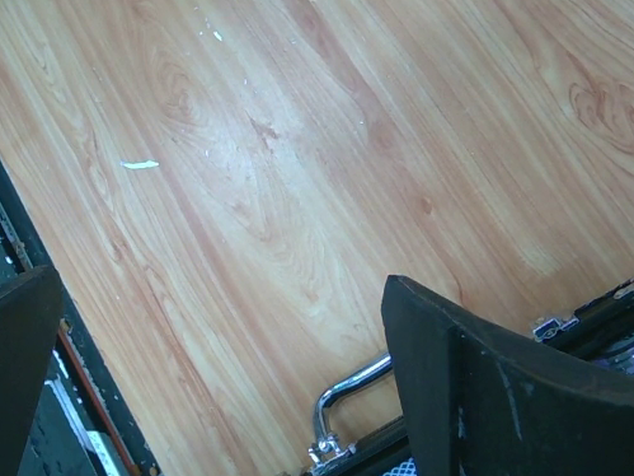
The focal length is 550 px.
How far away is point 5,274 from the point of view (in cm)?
42.5

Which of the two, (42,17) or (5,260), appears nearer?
(42,17)

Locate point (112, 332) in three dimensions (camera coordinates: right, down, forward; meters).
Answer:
(-0.155, 0.072, 0.398)

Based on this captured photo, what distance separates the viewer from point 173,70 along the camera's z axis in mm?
370

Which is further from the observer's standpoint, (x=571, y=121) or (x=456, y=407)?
(x=571, y=121)

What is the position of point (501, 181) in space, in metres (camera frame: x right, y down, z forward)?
(0.101, -0.032, 0.319)

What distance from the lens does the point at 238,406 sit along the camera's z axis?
0.375 metres

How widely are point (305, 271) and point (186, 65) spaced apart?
164mm

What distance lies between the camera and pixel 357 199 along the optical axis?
342 millimetres

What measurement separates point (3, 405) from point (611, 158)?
0.304 m

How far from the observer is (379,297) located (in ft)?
1.124

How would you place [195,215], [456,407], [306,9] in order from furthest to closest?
[195,215] → [306,9] → [456,407]

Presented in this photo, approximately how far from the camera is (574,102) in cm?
30.7

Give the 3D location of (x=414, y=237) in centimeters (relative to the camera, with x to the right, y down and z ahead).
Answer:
(5.6, -0.1, 33.5)

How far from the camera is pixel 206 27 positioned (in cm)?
36.0

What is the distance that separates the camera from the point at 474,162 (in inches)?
12.70

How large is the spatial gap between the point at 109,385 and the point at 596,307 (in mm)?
335

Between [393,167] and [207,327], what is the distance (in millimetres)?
165

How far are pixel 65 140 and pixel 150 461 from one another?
0.256 metres

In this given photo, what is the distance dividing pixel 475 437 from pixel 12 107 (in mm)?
441

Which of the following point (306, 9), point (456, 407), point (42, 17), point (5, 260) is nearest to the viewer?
point (456, 407)

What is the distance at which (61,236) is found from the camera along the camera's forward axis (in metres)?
0.405

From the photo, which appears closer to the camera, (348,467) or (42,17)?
(348,467)
